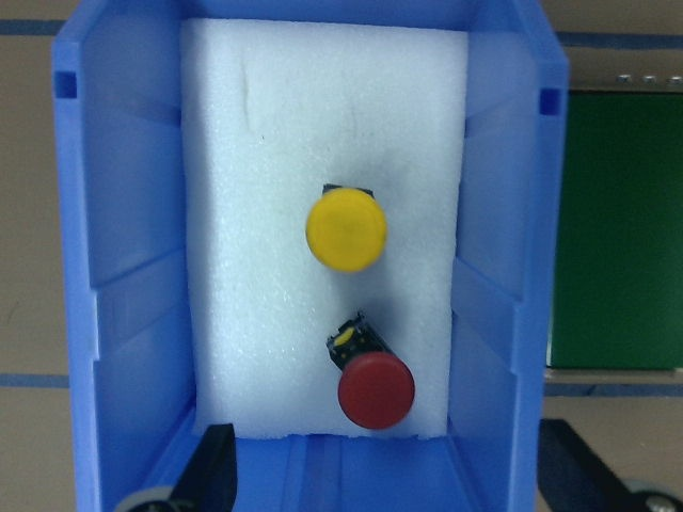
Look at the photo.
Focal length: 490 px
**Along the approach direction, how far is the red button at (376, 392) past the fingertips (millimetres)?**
About 78 millimetres.

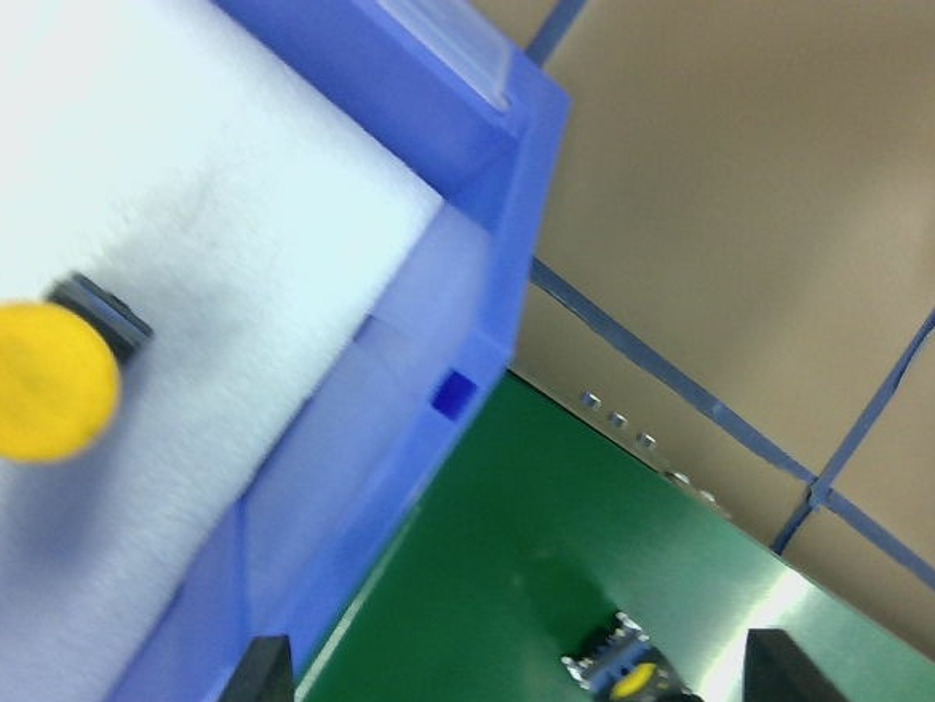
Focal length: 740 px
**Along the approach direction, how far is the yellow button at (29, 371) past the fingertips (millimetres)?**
About 19 millimetres.

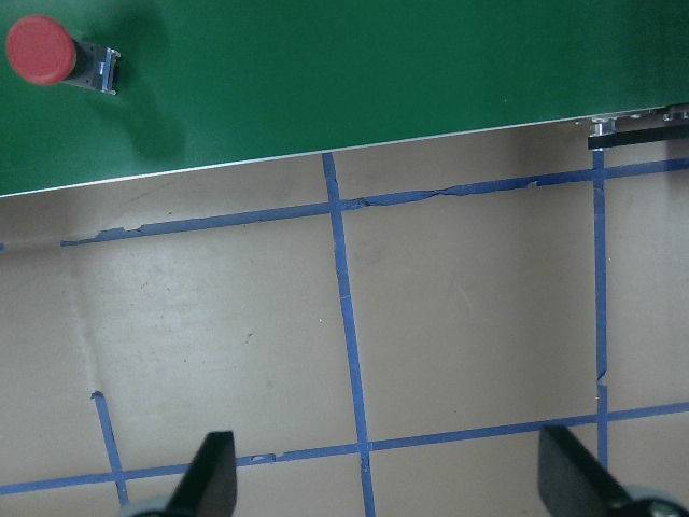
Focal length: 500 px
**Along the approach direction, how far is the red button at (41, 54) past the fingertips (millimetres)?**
About 152 millimetres.

